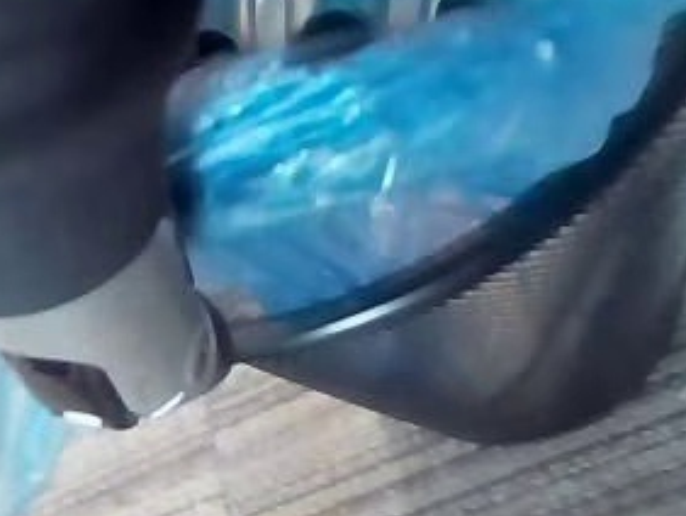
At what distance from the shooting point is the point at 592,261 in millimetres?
189

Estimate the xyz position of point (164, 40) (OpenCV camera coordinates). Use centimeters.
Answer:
(-1.5, -1.8, 5.9)

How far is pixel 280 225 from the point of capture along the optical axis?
4.35 inches

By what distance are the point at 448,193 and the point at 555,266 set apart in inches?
1.67

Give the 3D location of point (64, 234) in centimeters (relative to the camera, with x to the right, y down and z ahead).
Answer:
(-2.7, -0.2, 7.0)

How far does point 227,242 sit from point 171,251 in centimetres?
2.2

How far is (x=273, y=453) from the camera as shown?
1.494 ft

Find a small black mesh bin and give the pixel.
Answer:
(568,298)

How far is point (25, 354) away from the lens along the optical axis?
85mm

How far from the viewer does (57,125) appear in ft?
0.191

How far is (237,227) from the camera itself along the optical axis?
10.9 centimetres

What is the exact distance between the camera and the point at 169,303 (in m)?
0.092

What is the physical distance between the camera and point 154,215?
79 millimetres
